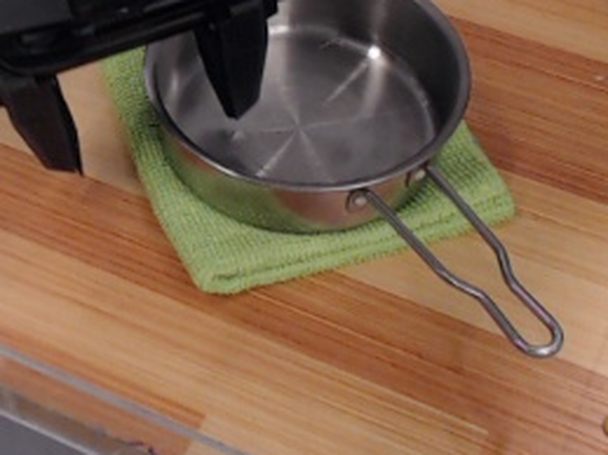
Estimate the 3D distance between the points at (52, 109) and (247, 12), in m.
0.062
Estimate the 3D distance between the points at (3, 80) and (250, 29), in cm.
7.3
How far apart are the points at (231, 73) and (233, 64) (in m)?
0.004
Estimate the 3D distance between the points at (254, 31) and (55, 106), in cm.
6.2
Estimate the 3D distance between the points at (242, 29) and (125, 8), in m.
0.040
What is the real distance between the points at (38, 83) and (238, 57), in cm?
6.1
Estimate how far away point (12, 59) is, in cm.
40.3
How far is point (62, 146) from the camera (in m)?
0.426
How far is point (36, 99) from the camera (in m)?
0.405
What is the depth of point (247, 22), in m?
0.410
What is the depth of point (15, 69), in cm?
40.1
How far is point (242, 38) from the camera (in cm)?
41.4
